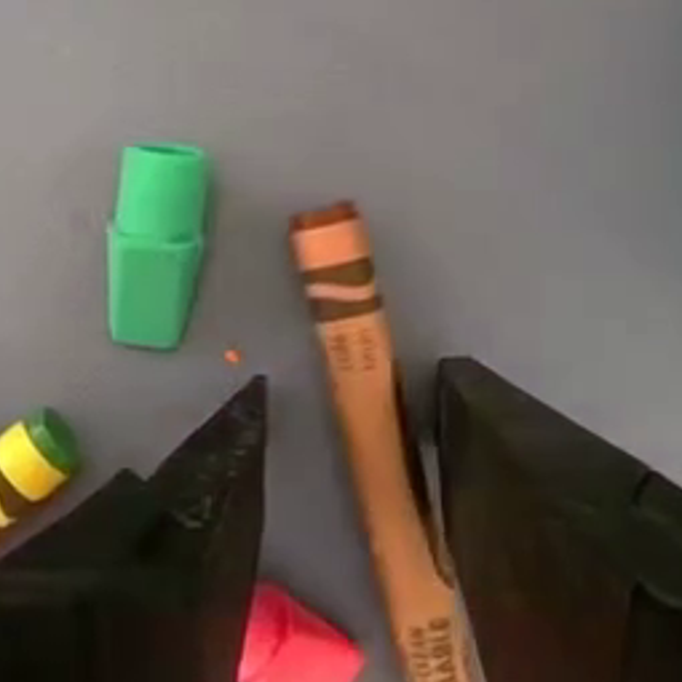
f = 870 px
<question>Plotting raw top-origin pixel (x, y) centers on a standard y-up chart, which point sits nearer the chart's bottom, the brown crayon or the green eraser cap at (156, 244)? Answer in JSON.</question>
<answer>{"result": "the green eraser cap"}</answer>
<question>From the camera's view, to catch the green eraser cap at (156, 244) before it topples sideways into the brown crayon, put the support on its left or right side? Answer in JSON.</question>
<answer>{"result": "right"}</answer>
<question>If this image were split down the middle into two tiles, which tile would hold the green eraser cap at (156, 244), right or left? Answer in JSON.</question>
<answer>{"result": "left"}</answer>
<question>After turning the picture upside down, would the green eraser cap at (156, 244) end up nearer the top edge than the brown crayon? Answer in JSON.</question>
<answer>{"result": "no"}</answer>
